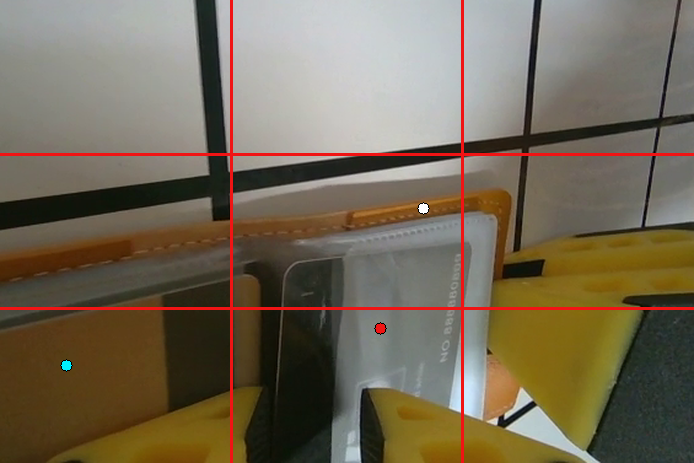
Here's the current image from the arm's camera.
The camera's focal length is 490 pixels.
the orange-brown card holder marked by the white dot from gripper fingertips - 5 centimetres
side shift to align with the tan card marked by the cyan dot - left 4 centimetres
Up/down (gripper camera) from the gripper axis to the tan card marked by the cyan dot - up
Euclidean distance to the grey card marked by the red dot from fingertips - 2 centimetres
